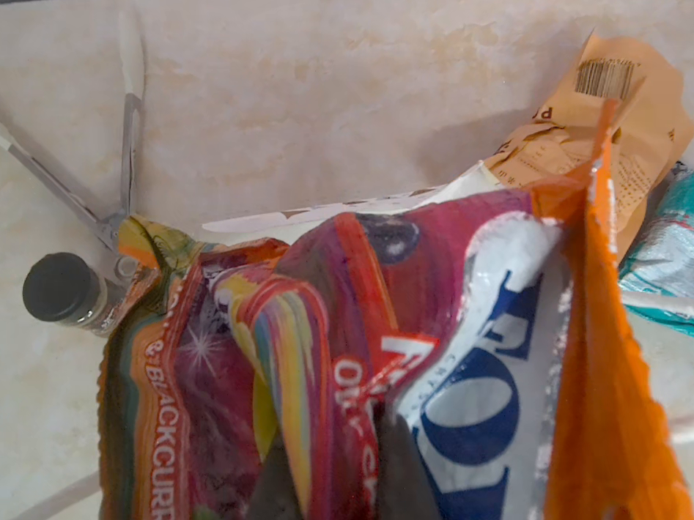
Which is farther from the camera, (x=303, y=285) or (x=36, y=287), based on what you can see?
(x=36, y=287)

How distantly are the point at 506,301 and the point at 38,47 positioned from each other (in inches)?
21.09

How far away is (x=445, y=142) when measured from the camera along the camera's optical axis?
0.47m

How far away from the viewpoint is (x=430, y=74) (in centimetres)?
48.7

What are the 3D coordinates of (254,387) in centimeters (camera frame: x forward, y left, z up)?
(9.8, 1.8, -2.2)

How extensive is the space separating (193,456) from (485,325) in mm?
61

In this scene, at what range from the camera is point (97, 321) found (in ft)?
1.17

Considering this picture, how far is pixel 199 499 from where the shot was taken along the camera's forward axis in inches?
3.90

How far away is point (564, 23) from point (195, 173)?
1.379 ft

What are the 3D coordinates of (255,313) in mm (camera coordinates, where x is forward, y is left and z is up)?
(94, 17, -8)

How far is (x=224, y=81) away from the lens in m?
0.47

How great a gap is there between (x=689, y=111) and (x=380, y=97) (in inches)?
12.68

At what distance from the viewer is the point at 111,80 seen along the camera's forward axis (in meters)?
0.46

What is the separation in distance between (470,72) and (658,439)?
1.524ft

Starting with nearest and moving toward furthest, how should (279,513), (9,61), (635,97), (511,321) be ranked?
(279,513)
(511,321)
(635,97)
(9,61)

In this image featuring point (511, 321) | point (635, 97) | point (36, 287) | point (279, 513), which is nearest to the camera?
point (279, 513)

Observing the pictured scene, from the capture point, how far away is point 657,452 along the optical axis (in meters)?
0.09

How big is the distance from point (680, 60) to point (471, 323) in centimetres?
58.1

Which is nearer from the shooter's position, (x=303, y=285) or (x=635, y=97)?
(x=303, y=285)

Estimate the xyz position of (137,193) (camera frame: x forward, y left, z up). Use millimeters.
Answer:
(437, 191, 58)

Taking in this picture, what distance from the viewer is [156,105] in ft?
1.49

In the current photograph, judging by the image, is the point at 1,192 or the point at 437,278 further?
the point at 1,192

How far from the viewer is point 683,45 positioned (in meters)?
0.52
